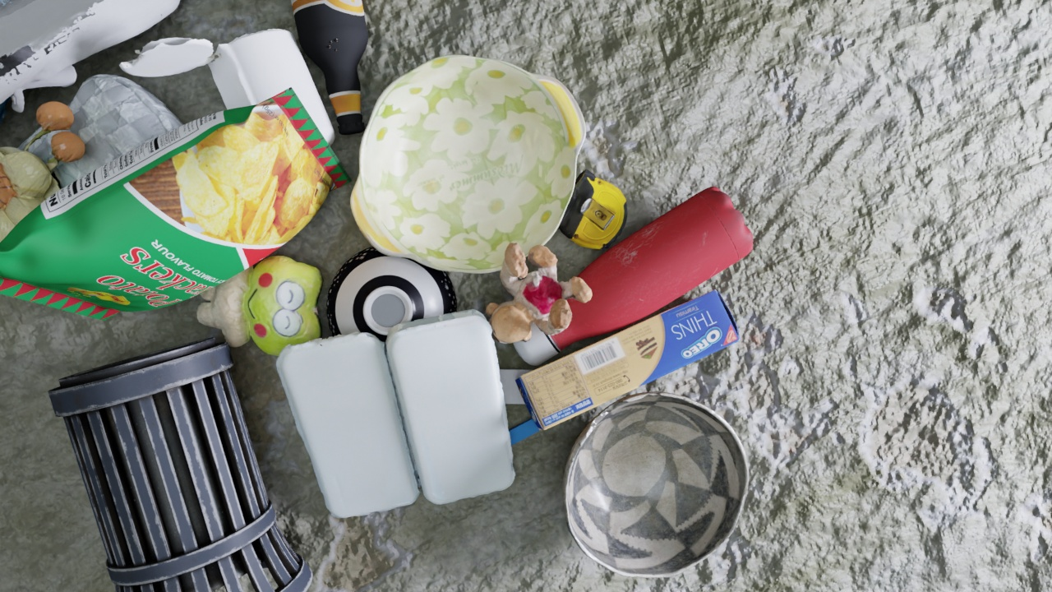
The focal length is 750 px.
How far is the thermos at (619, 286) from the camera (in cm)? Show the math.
Opposite edges: (517, 351), (740, 212)
Actual span across the line of sight ≈ 24.6 cm
Span in the image = √((740 − 517)² + (351 − 212)²) = 263 px
Distance from the camera = focal length × actual span ÷ span in the image = 750 × 24.6 ÷ 263 = 70.2 cm
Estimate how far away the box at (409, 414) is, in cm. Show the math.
Opposite edges: (296, 429), (503, 388)
Actual span across the line of sight ≈ 19.1 cm
Span in the image = √((503 − 296)² + (429 − 388)²) = 211 px
Distance from the camera = focal length × actual span ÷ span in the image = 750 × 19.1 ÷ 211 = 67.9 cm
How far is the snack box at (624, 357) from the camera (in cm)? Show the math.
Opposite edges: (511, 430), (736, 330)
Actual span across the line of sight ≈ 23.3 cm
Span in the image = √((736 − 511)² + (430 − 330)²) = 246 px
Distance from the camera = focal length × actual span ÷ span in the image = 750 × 23.3 ÷ 246 = 71.0 cm
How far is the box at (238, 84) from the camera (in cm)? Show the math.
Opposite edges: (120, 63), (334, 137)
Actual span across the line of sight ≈ 18.6 cm
Span in the image = √((334 − 120)² + (137 − 63)²) = 226 px
Distance from the camera = focal length × actual span ÷ span in the image = 750 × 18.6 ÷ 226 = 61.7 cm
